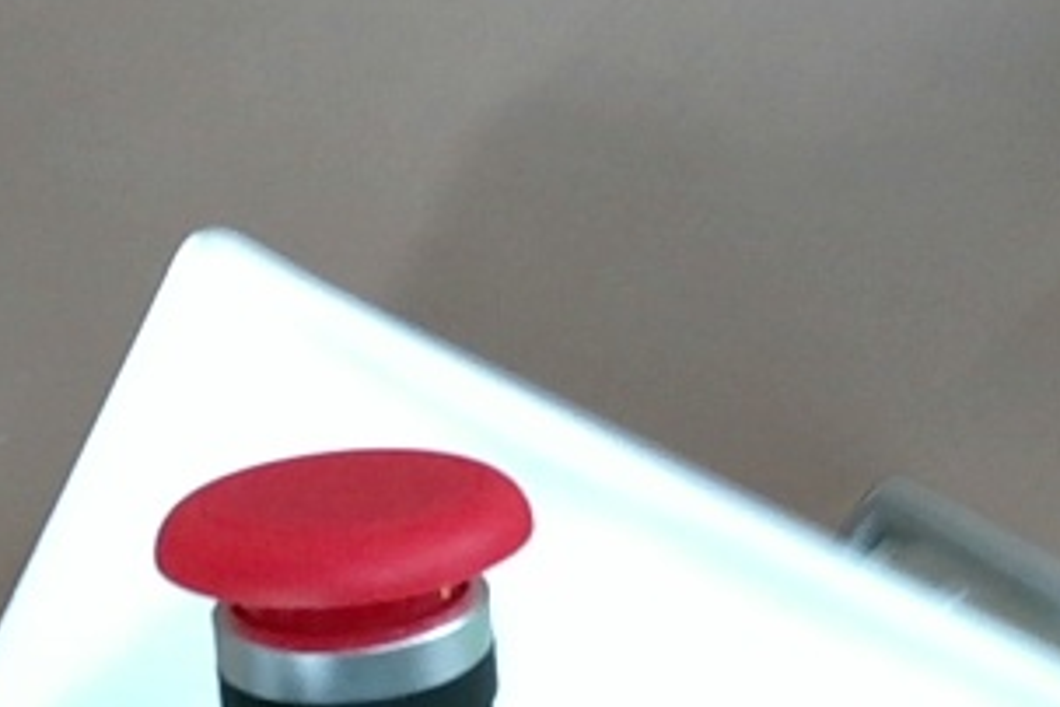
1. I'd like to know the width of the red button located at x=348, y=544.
It's about 0.037 metres across.
